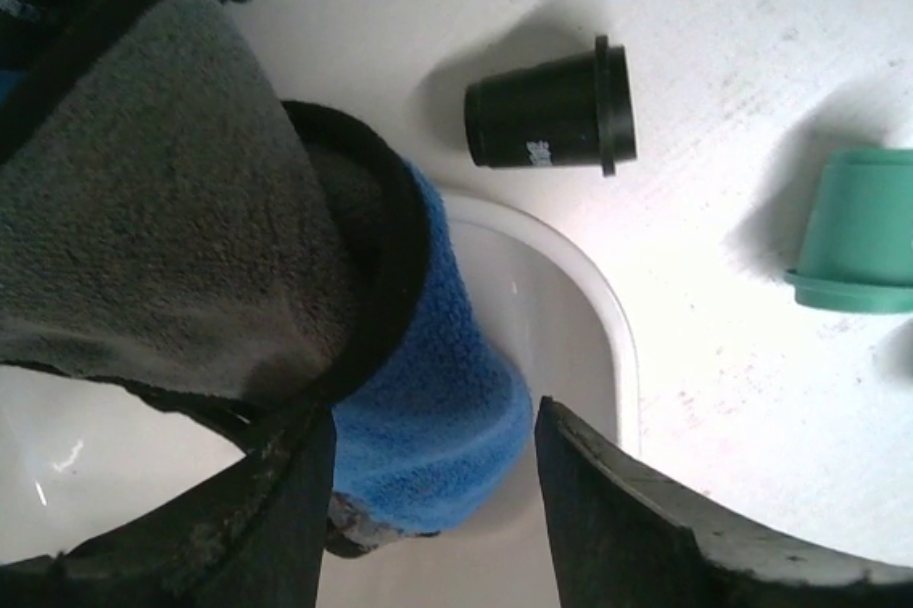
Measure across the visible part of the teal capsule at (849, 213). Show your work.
Physical size ≈ 4.3 cm
Endpoints: (849, 150), (849, 311)
Size in the image = 311 − 150 = 161 px
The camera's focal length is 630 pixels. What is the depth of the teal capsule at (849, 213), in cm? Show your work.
Distance = focal length × physical size ÷ size in the image = 630 × 4.3 ÷ 161 = 16.8 cm
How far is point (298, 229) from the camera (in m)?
0.132
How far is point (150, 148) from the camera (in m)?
0.133
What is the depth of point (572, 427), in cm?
12.4
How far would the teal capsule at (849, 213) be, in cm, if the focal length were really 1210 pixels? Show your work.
Distance = focal length × physical size ÷ size in the image = 1210 × 4.3 ÷ 161 = 32.3 cm
